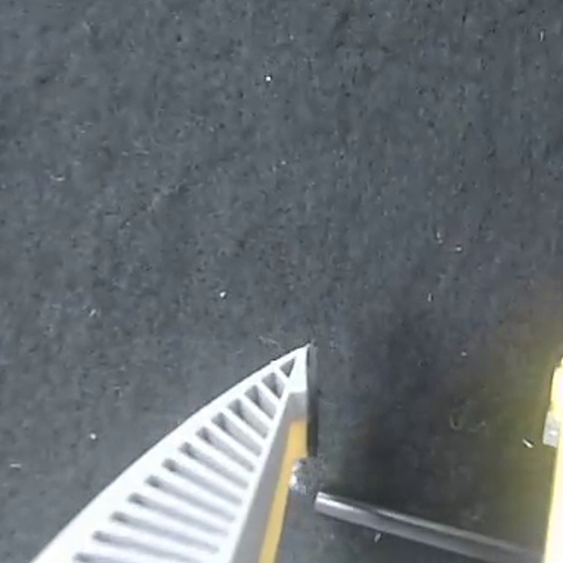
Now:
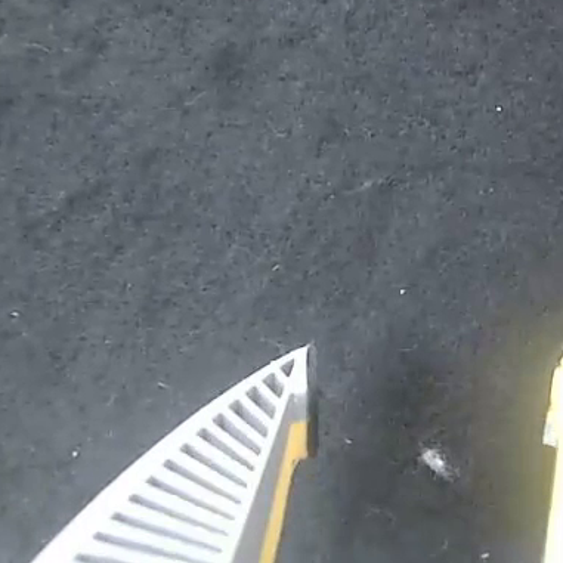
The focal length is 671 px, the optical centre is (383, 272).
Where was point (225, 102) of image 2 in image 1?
[2, 165]
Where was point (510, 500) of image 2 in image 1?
[387, 464]
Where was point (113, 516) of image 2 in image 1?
on the gripper
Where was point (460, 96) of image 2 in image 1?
[231, 82]
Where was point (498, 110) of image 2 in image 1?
[273, 82]
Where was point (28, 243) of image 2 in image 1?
out of view
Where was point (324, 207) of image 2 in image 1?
[127, 236]
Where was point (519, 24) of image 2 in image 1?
out of view
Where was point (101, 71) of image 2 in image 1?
out of view
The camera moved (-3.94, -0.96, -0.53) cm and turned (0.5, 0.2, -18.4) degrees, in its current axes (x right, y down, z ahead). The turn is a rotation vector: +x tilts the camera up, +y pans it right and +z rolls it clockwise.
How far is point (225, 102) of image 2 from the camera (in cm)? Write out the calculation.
Same point in image 1: (2, 165)
Lens distortion: small
Corrected for the turn = (2, 165) rotated by (-0.5, -0.2, 18.4) degrees = (52, 56)
Shift in x = 52 - 225 = -173 px
Pixels from centre = 52 - 383 = -331 px
Depth = (focal length * move right - pixels from centre * move ahead) / shift = (671 * (-3.94) - (-331) * (-0.53)) / (-173) = (-2643.74 - 175.43) / (-173) = -2819.17 / (-173) = 16.3 cm
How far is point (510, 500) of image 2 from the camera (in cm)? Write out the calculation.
Same point in image 1: (387, 464)
Lens distortion: small
Corrected for the turn = (387, 464) rotated by (-0.5, -0.2, 18.4) degrees = (323, 461)
Shift in x = 323 - 510 = -187 px
Pixels from centre = 323 - 383 = -60 px
Depth = (focal length * move right - pixels from centre * move ahead) / shift = (671 * (-3.94) - (-60) * (-0.53)) / (-187) = (-2643.74 - 31.8) / (-187) = -2675.54 / (-187) = 14.3 cm
